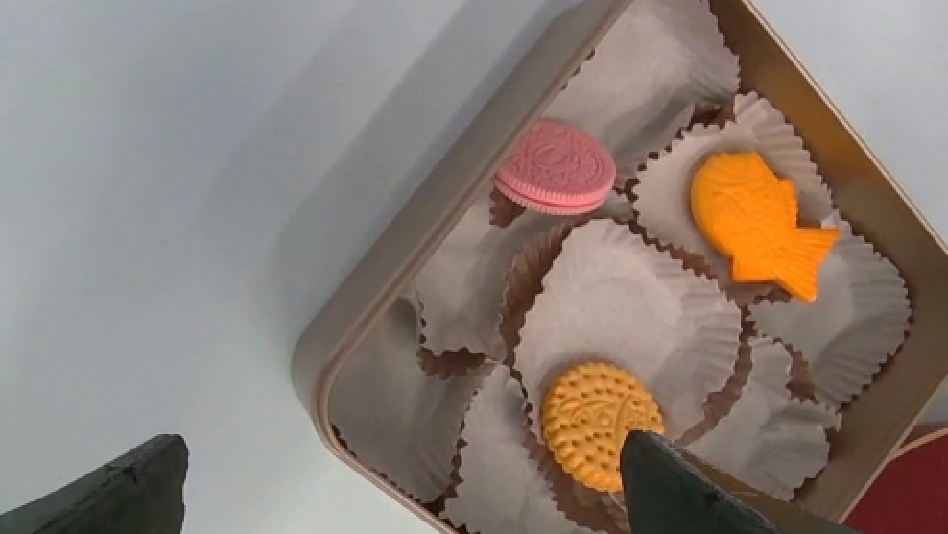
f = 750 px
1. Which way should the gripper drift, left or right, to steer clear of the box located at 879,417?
Left
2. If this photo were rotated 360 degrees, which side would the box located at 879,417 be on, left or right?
Right
